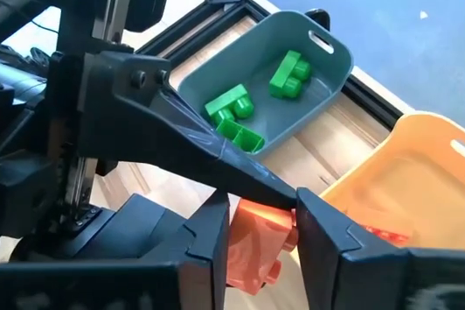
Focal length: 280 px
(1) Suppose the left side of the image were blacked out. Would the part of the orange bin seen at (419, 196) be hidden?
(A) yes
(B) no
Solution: (B)
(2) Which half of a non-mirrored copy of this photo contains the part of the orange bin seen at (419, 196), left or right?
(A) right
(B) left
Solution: (A)
